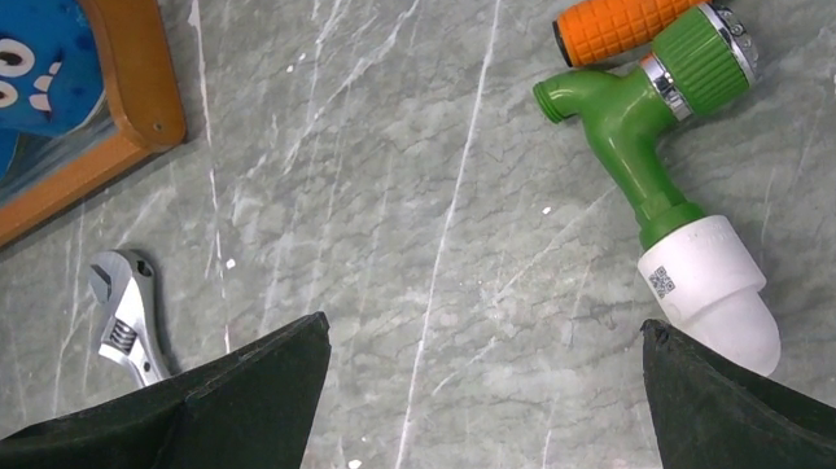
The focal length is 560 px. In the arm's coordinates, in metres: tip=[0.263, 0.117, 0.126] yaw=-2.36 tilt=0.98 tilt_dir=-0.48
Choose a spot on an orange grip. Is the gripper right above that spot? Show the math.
Orange grip: pixel (616, 20)
Where the gripper would land: (596, 309)
Gap right in the picture ≈ 0.017 m
Gap up in the picture ≈ 0.120 m
Picture right, in the arm's axes = (cos(yaw), sin(yaw)) = (cos(-2.36), sin(-2.36)) = (-0.710, -0.704)
Picture up, in the arm's axes = (-sin(yaw), cos(yaw)) = (0.704, -0.710)
Move = gap right * picture right + gap up * picture up = 0.017 * (-0.710, -0.704) + 0.120 * (0.704, -0.710) = (0.072, -0.097) m
New position = tip + move = (0.263, 0.117) + (0.072, -0.097) = (0.335, 0.020) m
Length of the move = sqrt(0.072^2 + (-0.097)^2) = 0.121 m
Lined up (within 0.02 m)? 0.121 >= 0.02, so no
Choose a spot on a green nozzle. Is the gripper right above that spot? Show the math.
Green nozzle: pixel (696, 73)
Where the gripper would land: (596, 309)
Gap right in the picture ≈ 0.048 m
Gap up in the picture ≈ 0.091 m
Picture right, in the arm's axes = (cos(yaw), sin(yaw)) = (cos(-2.36), sin(-2.36)) = (-0.710, -0.704)
Picture up, in the arm's axes = (-sin(yaw), cos(yaw)) = (0.704, -0.710)
Move = gap right * picture right + gap up * picture up = 0.048 * (-0.710, -0.704) + 0.091 * (0.704, -0.710) = (0.030, -0.098) m
New position = tip + move = (0.263, 0.117) + (0.030, -0.098) = (0.293, 0.019) m
Length of the move = sqrt(0.030^2 + (-0.098)^2) = 0.102 m
Lined up (within 0.02 m)? 0.102 >= 0.02, so no
